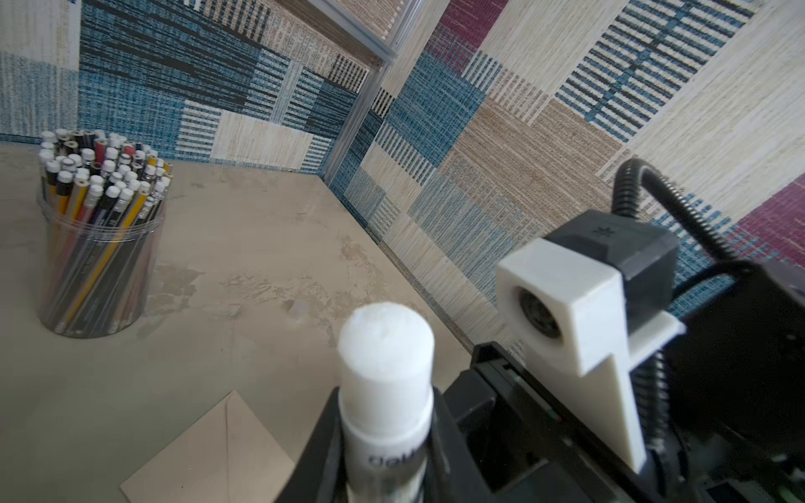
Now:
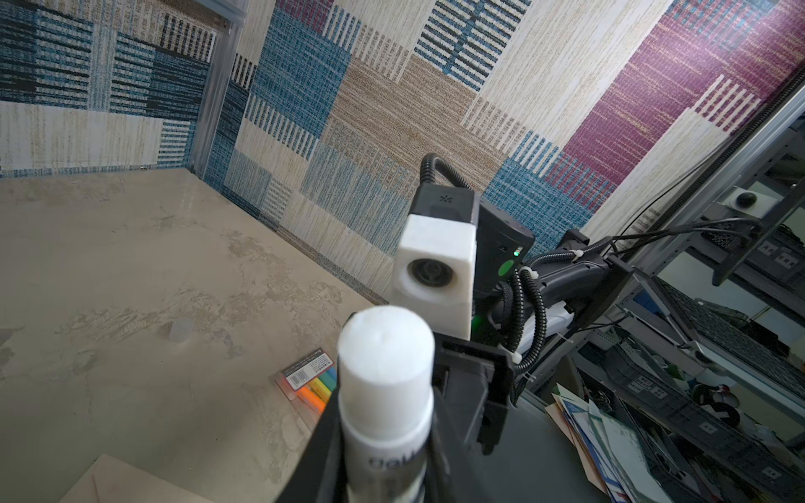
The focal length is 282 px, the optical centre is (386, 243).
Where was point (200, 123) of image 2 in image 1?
[338, 141]
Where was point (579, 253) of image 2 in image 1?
moved
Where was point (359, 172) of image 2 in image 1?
[469, 205]
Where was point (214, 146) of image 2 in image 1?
[344, 161]
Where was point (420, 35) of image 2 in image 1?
[565, 81]
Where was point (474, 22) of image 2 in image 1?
[634, 70]
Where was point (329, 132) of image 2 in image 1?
[448, 163]
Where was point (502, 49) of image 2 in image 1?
[666, 101]
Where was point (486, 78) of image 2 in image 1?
[638, 130]
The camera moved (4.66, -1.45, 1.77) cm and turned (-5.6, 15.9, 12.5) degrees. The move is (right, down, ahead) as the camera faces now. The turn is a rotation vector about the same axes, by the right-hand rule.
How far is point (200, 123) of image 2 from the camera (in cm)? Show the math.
Same point in image 1: (338, 141)
Lens distortion: small, but non-square pixels can throw off triangulation
Depth ≈ 74.8 cm
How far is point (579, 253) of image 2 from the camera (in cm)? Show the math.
Same point in image 1: it moved, so can't triangulate
Depth ≈ 38.4 cm
